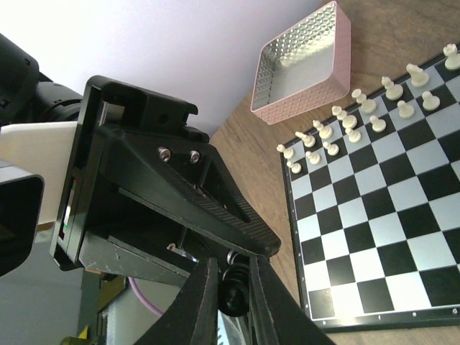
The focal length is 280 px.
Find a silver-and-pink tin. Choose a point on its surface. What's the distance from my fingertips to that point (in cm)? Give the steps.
Where the fingertips would meet: pixel (233, 273), depth ≈ 9.5 cm
Silver-and-pink tin: pixel (338, 64), depth ≈ 42.2 cm
Ahead = object depth - fingertip depth = 42.2 - 9.5 = 32.7 cm
Right of the fingertips ≈ 16.4 cm
Down from the fingertips ≈ -19.8 cm
Straight-line distance = √(ahead² + right² + down²) = √(32.7² + 16.4² + (-19.8)²) = 41.6 cm
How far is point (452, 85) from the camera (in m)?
0.309
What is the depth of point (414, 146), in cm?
31.5
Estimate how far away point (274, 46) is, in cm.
57.7
